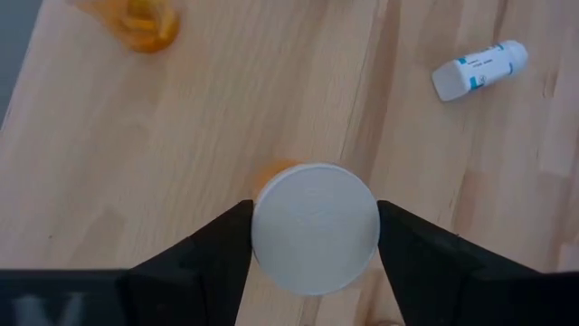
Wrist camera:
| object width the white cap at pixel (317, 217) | 4.3 cm |
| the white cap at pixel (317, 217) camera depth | 9.5 cm |
